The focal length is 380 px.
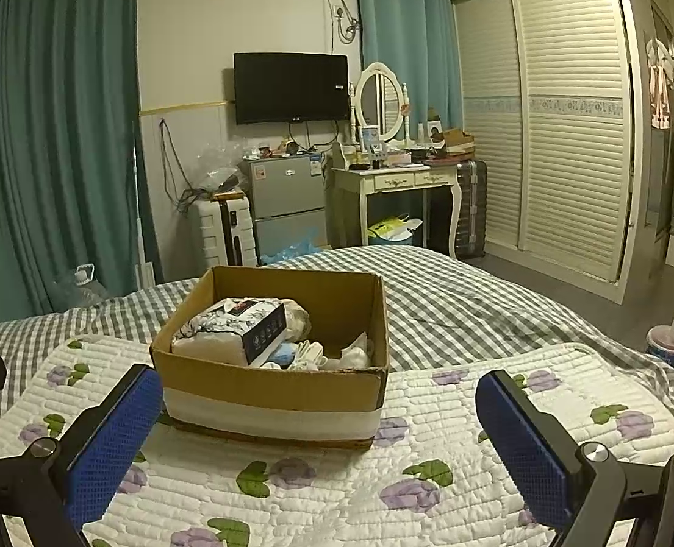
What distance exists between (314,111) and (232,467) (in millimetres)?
2170

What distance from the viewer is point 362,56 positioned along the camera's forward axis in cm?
220.7

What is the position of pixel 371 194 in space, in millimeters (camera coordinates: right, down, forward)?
(196, -442, 2065)

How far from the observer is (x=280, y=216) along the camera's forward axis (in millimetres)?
1920

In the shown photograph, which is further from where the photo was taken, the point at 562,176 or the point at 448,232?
the point at 448,232

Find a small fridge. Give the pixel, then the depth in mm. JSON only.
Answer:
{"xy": [285, 204], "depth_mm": 1916}

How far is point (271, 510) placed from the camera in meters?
0.275

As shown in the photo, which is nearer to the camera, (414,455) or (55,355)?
(414,455)

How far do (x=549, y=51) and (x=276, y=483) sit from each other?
8.265ft

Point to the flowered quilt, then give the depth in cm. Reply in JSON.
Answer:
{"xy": [297, 509], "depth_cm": 27.6}

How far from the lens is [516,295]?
55.8 centimetres

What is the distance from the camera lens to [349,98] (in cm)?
221.2

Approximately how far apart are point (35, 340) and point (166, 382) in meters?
0.335

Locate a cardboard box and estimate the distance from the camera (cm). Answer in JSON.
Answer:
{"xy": [273, 381], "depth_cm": 30.5}

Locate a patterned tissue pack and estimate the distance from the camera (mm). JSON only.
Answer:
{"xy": [230, 329], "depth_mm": 334}

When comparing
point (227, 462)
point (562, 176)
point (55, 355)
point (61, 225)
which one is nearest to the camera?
point (227, 462)

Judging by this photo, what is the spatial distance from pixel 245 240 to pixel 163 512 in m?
1.657

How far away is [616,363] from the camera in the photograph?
366 millimetres

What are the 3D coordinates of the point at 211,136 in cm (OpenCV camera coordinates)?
(-71.2, -78.5, 197.1)

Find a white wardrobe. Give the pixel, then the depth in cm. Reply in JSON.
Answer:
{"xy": [554, 125], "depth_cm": 191.5}

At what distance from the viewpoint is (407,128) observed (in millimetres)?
2428

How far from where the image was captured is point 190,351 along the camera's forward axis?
1.101ft

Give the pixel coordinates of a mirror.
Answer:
[382,103]
